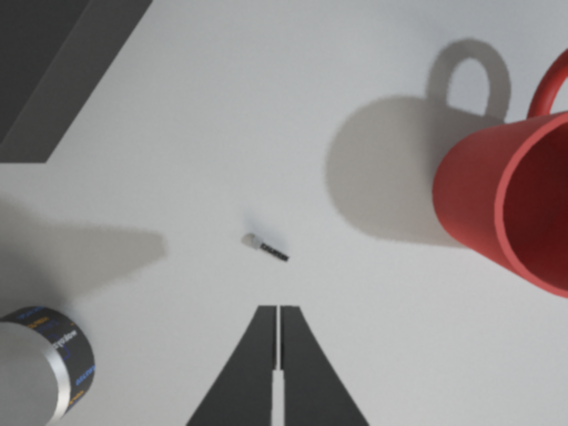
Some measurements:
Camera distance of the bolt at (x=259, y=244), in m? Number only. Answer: 0.216
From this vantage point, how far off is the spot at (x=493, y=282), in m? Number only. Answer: 0.211
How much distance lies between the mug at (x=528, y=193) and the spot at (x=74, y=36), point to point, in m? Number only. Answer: 0.276
